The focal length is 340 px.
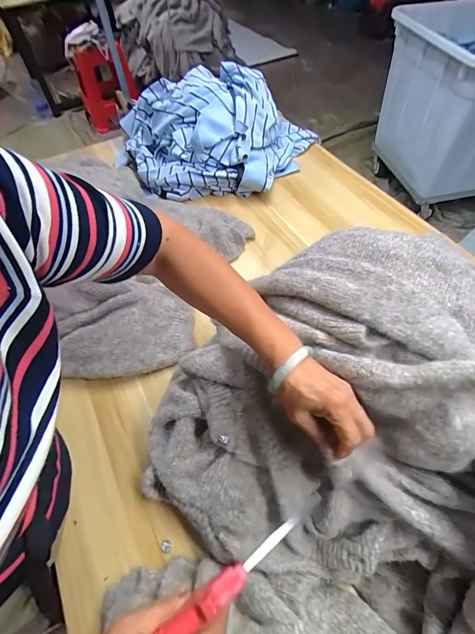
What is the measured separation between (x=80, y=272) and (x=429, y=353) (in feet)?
1.26

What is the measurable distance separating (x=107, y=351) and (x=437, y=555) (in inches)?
22.56

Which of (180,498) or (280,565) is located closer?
(280,565)

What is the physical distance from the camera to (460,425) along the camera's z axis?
34.9 centimetres

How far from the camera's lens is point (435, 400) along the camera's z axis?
366mm

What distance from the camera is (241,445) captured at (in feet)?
1.54

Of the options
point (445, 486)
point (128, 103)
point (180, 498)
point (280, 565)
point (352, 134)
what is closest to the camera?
point (445, 486)

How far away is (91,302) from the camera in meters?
0.64

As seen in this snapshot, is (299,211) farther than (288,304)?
Yes

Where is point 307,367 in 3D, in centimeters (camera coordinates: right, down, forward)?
(8.0, 5.7, 38.3)

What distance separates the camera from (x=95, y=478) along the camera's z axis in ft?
1.87

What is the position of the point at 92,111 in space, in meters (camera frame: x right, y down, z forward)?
(-1.032, -1.461, 2.402)

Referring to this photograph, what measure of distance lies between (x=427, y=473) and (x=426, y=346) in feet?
0.48

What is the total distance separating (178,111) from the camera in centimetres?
87.9

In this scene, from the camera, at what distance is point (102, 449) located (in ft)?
1.96

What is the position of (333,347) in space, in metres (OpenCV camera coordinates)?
(0.119, 0.038, 0.418)

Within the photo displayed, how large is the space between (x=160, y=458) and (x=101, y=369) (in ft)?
0.69

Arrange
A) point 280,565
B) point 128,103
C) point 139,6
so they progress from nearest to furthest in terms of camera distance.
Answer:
point 280,565
point 128,103
point 139,6

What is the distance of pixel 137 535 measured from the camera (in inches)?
20.39

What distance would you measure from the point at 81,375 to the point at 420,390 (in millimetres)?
558

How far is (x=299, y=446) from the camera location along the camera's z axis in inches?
17.07

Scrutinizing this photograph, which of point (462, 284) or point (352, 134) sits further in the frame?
point (352, 134)

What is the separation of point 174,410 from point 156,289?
11.19 inches
